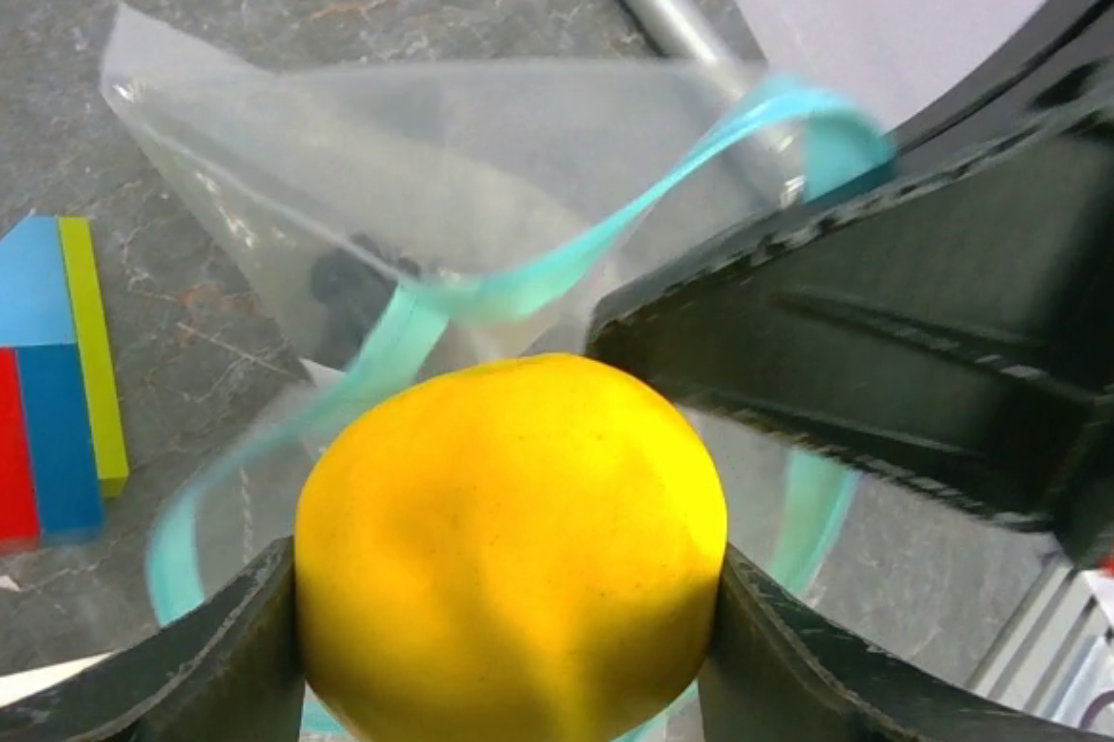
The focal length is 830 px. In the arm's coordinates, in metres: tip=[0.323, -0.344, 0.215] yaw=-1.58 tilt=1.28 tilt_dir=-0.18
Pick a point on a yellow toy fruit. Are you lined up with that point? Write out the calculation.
Yellow toy fruit: at (510, 561)
Where the gripper would land, going straight down: (511, 561)
Offset right in the image ≈ -0.018 m
Offset up in the image ≈ -0.008 m
Image right, in the arm's axes = (cos(yaw), sin(yaw)) = (cos(-1.58), sin(-1.58)) = (-0.009, -1.000)
Image up, in the arm's axes = (-sin(yaw), cos(yaw)) = (1.000, -0.009)
Move = offset right × image right + offset up × image up = -0.018 × (-0.009, -1.000) + (-0.008) × (1.000, -0.009) = (-0.008, 0.018) m
New position = tip + move = (0.323, -0.344) + (-0.008, 0.018) = (0.315, -0.326) m
Length of the move = √((-0.008)² + 0.018²) = 0.01970 m
Lined up (within 0.02 m)? 0.01970 < 0.02, so yes
